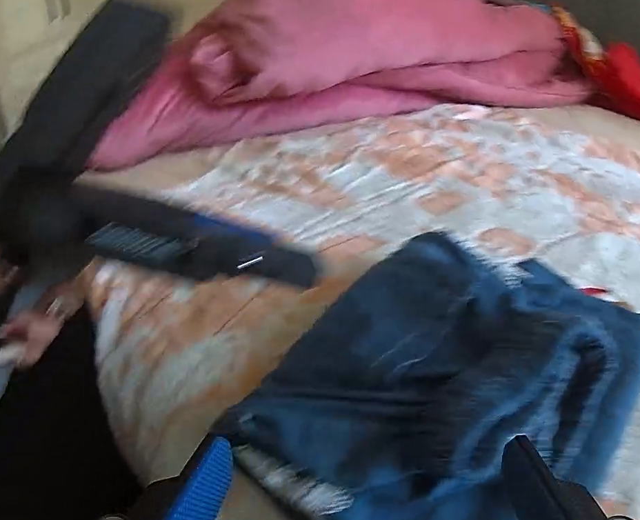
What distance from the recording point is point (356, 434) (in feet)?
0.58

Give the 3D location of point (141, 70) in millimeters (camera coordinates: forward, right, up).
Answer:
(148, -73, 79)

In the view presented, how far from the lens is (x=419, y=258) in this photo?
25.9 centimetres

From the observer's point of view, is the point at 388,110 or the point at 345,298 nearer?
the point at 345,298

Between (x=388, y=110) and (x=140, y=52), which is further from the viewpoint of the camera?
(x=388, y=110)

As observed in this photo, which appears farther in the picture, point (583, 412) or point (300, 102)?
point (300, 102)

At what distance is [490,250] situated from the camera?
0.34 meters

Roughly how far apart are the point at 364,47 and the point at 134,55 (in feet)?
1.81

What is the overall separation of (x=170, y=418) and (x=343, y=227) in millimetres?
229

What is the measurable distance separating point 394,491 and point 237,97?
616 mm

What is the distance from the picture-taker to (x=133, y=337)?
0.33 metres

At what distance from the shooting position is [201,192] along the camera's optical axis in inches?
20.92

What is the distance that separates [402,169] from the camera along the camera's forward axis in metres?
0.49

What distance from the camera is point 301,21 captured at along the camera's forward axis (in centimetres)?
58.3

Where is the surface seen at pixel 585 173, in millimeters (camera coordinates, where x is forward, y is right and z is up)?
(469, 341, 128)

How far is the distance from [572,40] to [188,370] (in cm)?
131.8

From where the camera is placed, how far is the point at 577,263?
31.4 centimetres

